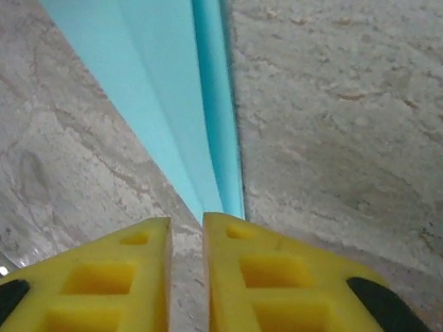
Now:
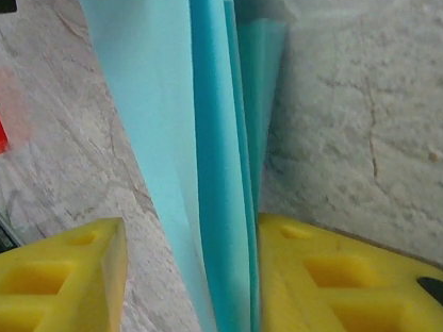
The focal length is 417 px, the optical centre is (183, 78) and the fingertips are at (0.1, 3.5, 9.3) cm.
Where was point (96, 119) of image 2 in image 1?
[21, 51]
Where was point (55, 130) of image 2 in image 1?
out of view
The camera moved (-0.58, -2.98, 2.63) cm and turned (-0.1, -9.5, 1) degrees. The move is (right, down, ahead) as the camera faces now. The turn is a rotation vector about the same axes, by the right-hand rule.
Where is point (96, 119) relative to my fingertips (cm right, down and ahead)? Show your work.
Match in image 1: (21, 51)
Lens distortion: small
Corrected for the turn = (21, 51) rotated by (0.1, 9.5, -1) degrees = (96, 54)
Shift in y = 54 - 119 = -65 px
Pixels from centre = 54 - 78 = -24 px
Depth = (focal length · move down - pixels from centre · move ahead) / shift = (417 · (-2.98) - (-24) · 2.63) / (-65) = (-1242.66 - (-63.12)) / (-65) = -1179.54 / (-65) = 18.1 cm
Right of the camera = (x - centre x) · depth / focal length = (96 - 183) · 18.1 / 417 = -3.8 cm
Down from the camera = (y - centre y) · depth / focal length = (119 - 78) · 18.1 / 417 = 1.8 cm
From the fingertips = (right, down, depth) - fingertips = (-3.8, 1.8, 18.1) - (0.1, 3.5, 9.3) = (-3.9, -1.7, 8.8) cm
Between the fingers? no
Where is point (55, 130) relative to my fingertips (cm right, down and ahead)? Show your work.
Match in image 1: out of view, so can't triangulate
Depth ≈ 22.5 cm
Right of the camera = (x - centre x) · depth / focal length = (55 - 183) · 22.5 / 417 = -6.9 cm
Down from the camera = (y - centre y) · depth / focal length = (130 - 78) · 22.5 / 417 = 2.8 cm
From the fingertips = (right, down, depth) - fingertips = (-6.9, 2.8, 22.5) - (0.1, 3.5, 9.3) = (-7.0, -0.7, 13.2) cm
Between the fingers? no
